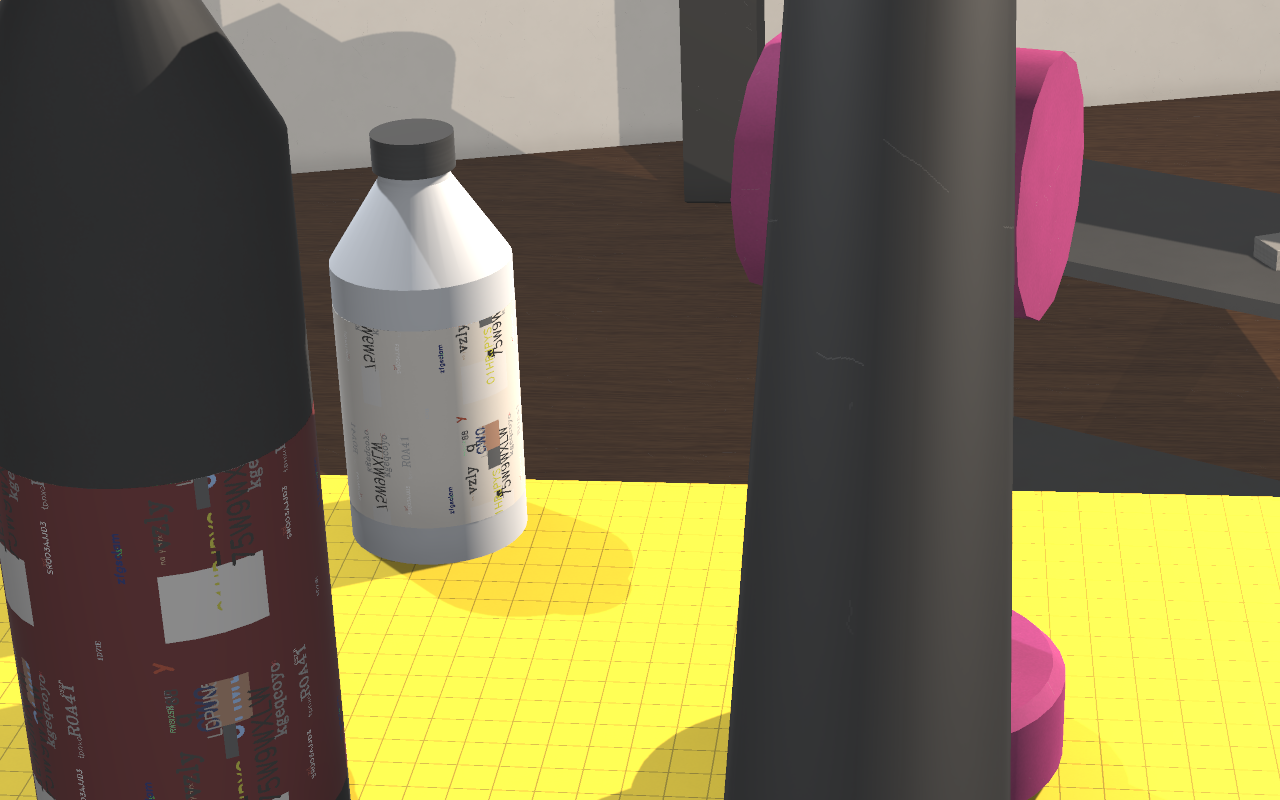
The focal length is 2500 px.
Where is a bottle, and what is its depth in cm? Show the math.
Location: (427, 359)
Endpoints: (411, 119), (439, 563)
Size in pixels = sqrt((439 - 411)**2 + (563 - 119)**2) = 445 px
Real size ~ 16.2 cm
Depth = focal length * real size / size in pixels = 2500 * 16.2 / 445 = 91.0 cm
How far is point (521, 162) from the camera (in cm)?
411.6
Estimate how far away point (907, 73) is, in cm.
58.2
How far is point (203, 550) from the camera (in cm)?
64.5
